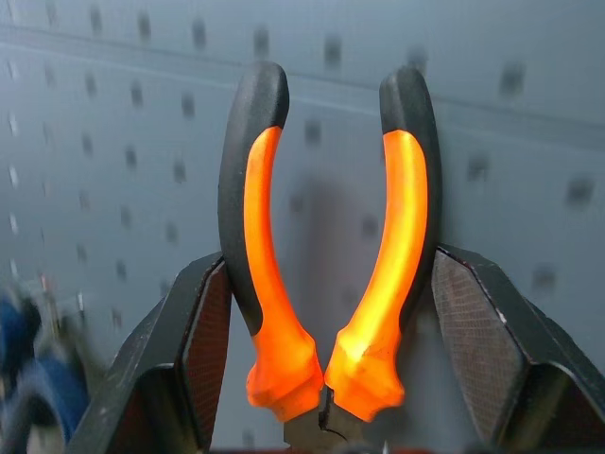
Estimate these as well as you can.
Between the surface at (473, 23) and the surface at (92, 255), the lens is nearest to the surface at (473, 23).
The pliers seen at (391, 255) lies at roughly 0.09 metres from the camera.
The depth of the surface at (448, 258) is 0.09 metres.
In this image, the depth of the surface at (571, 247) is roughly 0.09 metres.
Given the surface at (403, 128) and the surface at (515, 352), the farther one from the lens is the surface at (403, 128).
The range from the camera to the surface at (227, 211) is 0.09 metres.
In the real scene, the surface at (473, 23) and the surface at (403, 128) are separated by 0.03 metres, point to point.
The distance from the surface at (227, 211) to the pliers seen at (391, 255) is 0.04 metres.
